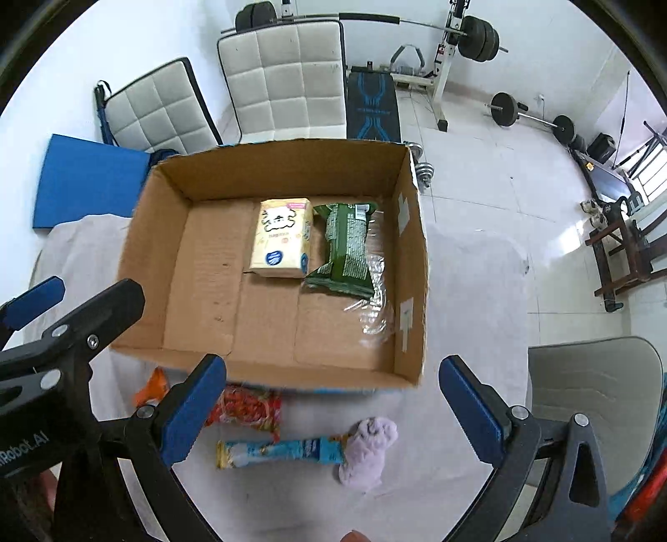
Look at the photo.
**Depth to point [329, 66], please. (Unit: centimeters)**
56.0 cm

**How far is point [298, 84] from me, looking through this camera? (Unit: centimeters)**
62.8 cm

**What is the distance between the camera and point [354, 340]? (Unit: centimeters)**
28.6 cm

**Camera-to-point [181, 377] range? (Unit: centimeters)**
28.3 cm

